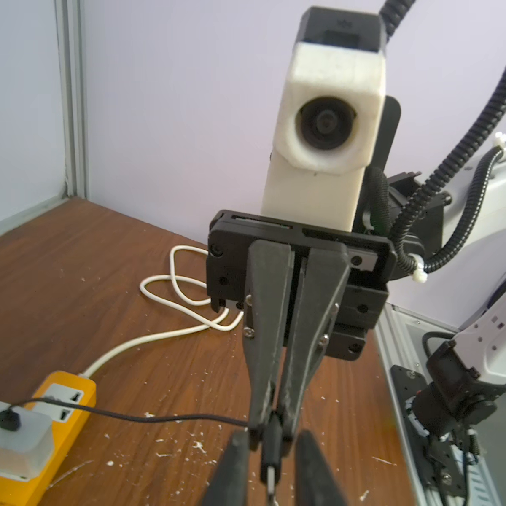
[request] Operator question: is the white cube charger at (6, 434) to the gripper's left in this view?
[reply] yes
[request] Measured only along the gripper's pointing direction, how far away from the fingertips is the white cube charger at (6, 434) (inches)?
[reply] 3.1 inches
[request] How should the TCP move, along its own three axes, to reach the black charging plug at (271, 447) (inches)?
[reply] right: 0.0 inches, down: 0.1 inches, back: 0.1 inches
